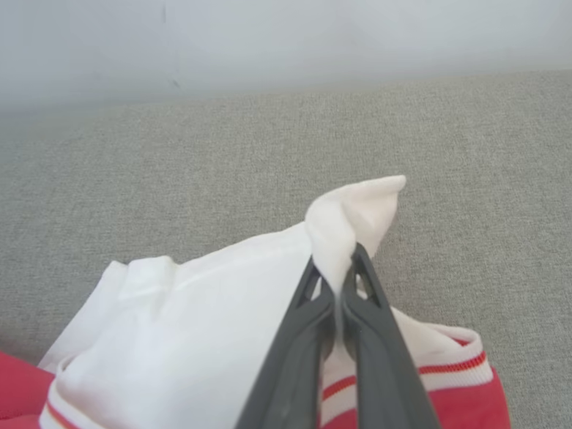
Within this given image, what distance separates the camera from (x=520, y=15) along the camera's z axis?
37.5 cm

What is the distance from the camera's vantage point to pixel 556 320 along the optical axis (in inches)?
7.00

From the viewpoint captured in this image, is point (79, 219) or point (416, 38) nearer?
point (79, 219)

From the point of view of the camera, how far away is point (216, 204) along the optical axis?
0.262 meters

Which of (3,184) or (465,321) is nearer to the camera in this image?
(465,321)

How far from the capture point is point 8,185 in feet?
1.027

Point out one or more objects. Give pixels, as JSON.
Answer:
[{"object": "white sleeve", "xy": [212, 318]}]

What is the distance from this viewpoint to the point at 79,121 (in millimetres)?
347

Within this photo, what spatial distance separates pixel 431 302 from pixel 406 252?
0.116 ft

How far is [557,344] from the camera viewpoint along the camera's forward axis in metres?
0.171

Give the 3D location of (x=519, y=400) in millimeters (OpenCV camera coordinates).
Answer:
(121, 98, 161)

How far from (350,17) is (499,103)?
20.3cm

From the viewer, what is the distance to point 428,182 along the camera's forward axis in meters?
0.242

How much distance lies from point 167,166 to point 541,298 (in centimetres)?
27.4

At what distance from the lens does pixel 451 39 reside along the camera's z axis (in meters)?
0.409

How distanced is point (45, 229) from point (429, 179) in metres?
0.271

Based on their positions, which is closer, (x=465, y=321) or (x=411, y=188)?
(x=465, y=321)

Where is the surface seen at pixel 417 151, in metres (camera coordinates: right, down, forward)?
(0.098, -0.048, 0.259)
